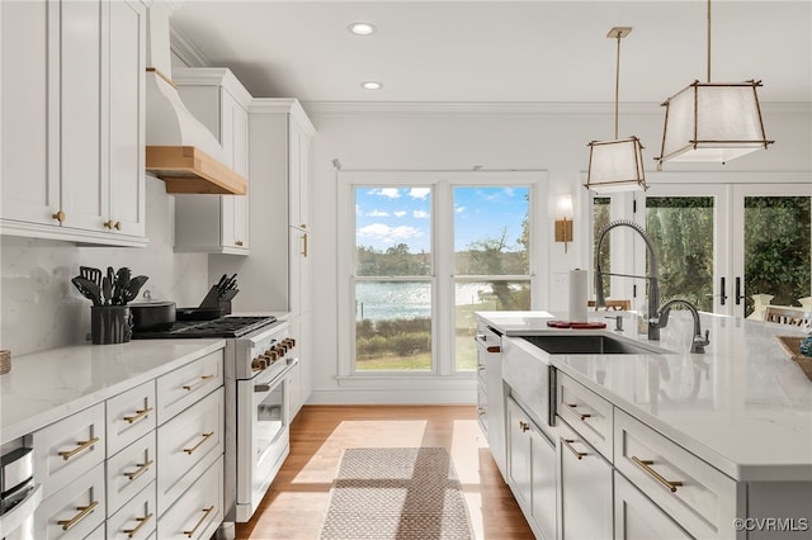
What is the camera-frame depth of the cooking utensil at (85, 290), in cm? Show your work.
Edges: (72, 277), (101, 304)
True size across the view ≈ 15.8 cm
Size in the image = √((101 − 72)² + (304 − 277)²) = 40 px
Focal length ≈ 530 px
Distance = focal length × true size ÷ size in the image = 530 × 15.8 ÷ 40 = 209.3 cm
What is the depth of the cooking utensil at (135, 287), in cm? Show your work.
Edges: (144, 275), (126, 302)
True size across the view ≈ 14.4 cm
Size in the image = √((144 − 126)² + (302 − 275)²) = 32 px
Distance = focal length × true size ÷ size in the image = 530 × 14.4 ÷ 32 = 238.5 cm
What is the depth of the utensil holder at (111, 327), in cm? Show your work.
Edges: (90, 325), (131, 325)
True size across the view ≈ 17.0 cm
Size in the image = 131 − 90 = 41 px
Distance = focal length × true size ÷ size in the image = 530 × 17.0 ÷ 41 = 219.8 cm
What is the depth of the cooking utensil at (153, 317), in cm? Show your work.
Edges: (131, 317), (176, 314)
True size across the view ≈ 20.7 cm
Size in the image = √((176 − 131)² + (317 − 314)²) = 45 px
Distance = focal length × true size ÷ size in the image = 530 × 20.7 ÷ 45 = 243.8 cm
